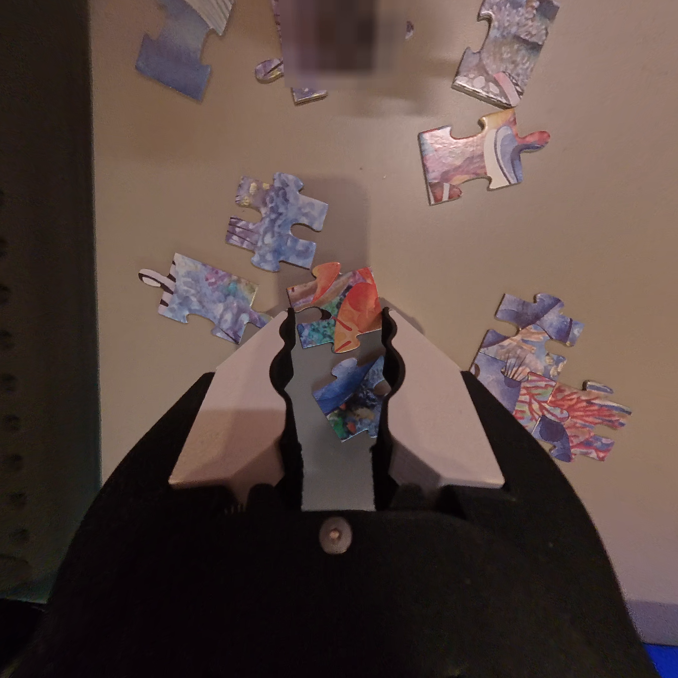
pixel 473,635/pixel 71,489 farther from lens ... pixel 71,489
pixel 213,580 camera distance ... 1.7 inches
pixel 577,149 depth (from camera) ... 5.5 inches
